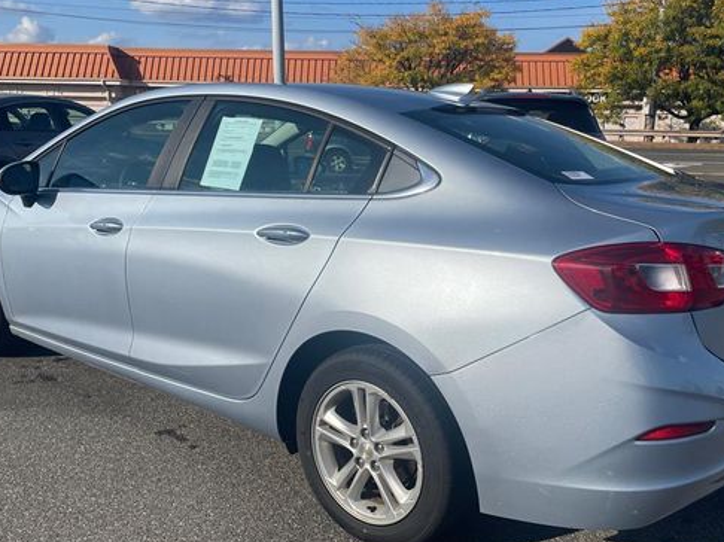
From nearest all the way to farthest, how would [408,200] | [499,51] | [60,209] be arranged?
1. [408,200]
2. [60,209]
3. [499,51]

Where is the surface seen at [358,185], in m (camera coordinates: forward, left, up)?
(2.83, 0.01, 0.31)

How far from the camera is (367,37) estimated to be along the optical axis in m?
38.4

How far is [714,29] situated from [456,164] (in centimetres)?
3545

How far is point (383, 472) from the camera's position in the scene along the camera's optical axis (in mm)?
2653

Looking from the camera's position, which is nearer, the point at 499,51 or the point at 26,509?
the point at 26,509

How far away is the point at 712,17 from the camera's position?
3356cm

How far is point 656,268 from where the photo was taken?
2212mm

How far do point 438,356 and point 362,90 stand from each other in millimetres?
1430

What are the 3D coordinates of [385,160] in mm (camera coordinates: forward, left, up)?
(2782, -83, 399)

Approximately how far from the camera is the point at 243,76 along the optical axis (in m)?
41.0

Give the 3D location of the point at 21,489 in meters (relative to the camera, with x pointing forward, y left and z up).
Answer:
(3.14, 1.34, -0.86)

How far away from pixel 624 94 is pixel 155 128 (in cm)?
3587

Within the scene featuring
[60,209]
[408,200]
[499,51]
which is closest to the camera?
[408,200]

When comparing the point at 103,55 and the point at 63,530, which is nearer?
the point at 63,530

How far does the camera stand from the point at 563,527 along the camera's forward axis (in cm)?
261

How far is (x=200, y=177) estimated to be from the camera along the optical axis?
10.9 feet

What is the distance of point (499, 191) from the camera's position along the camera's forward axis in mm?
2515

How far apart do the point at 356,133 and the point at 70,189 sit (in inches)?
66.5

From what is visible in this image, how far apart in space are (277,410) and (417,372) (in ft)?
2.31

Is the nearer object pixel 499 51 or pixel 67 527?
pixel 67 527

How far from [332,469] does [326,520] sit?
0.24m

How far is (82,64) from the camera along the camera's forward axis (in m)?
41.1
